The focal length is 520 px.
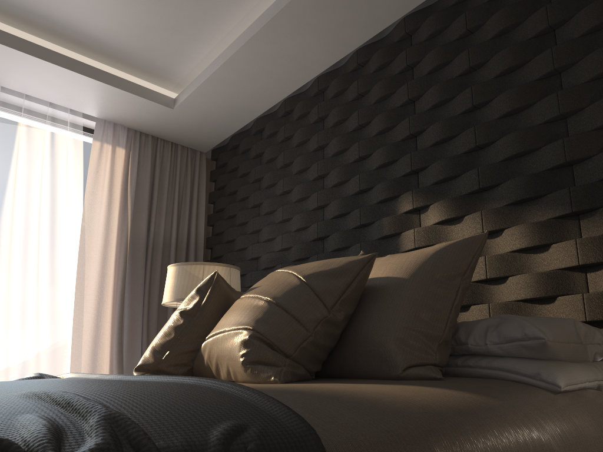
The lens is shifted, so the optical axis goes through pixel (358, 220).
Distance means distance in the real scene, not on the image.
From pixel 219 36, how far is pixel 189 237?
5.91 ft

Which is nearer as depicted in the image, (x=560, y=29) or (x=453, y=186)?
(x=560, y=29)

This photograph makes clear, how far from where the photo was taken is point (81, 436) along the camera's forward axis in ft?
2.15

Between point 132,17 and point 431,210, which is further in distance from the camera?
point 132,17

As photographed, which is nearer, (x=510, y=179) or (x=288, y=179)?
(x=510, y=179)

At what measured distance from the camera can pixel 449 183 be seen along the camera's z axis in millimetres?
2452

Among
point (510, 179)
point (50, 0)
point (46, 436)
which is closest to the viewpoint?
point (46, 436)

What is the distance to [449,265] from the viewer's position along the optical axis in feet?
5.47

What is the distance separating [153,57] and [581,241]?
2983mm

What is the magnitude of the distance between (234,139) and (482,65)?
8.04ft

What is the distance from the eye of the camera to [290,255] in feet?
11.2

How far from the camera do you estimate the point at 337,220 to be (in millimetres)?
3073

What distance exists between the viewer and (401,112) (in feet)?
9.11

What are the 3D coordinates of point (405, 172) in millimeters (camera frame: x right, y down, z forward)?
(241, -249, 2651)

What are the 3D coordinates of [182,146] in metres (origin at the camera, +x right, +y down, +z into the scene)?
(-1.54, -0.65, 4.53)

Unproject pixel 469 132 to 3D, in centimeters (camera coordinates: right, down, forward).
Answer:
(51, -41, 236)

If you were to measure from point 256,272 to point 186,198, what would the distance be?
3.99ft

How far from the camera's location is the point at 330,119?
327 centimetres

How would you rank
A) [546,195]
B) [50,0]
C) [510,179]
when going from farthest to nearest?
[50,0]
[510,179]
[546,195]

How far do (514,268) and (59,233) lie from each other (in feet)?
10.3

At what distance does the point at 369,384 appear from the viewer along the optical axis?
1.29m

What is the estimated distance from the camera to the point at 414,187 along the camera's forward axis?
2633 millimetres

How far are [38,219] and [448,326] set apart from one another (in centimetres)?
316
